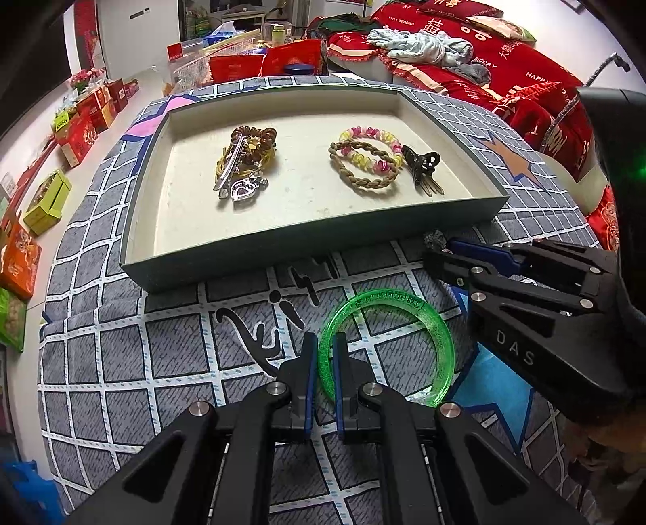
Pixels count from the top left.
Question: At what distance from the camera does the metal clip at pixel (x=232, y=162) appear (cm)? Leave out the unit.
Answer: 16.9

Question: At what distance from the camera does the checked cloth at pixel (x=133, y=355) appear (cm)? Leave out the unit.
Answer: 11.0

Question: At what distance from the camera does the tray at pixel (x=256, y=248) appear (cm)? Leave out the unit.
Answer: 12.6

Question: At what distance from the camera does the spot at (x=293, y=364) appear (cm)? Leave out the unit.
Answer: 9.5

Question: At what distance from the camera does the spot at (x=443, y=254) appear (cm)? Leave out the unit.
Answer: 14.0

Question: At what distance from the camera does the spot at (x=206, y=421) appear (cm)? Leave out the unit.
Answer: 5.9

